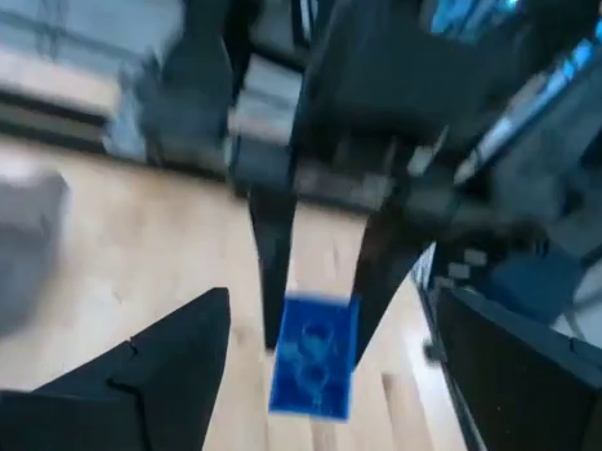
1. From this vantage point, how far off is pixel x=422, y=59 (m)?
It's 0.130 meters away.
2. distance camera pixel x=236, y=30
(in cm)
Pixel x=236, y=30 sits about 78.8 centimeters away.
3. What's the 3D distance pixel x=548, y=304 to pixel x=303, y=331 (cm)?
Around 124.6 centimeters, point to point.
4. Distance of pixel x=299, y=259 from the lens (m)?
It's about 0.541 meters away.
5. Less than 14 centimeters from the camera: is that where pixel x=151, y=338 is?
yep
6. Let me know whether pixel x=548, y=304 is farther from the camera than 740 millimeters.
yep
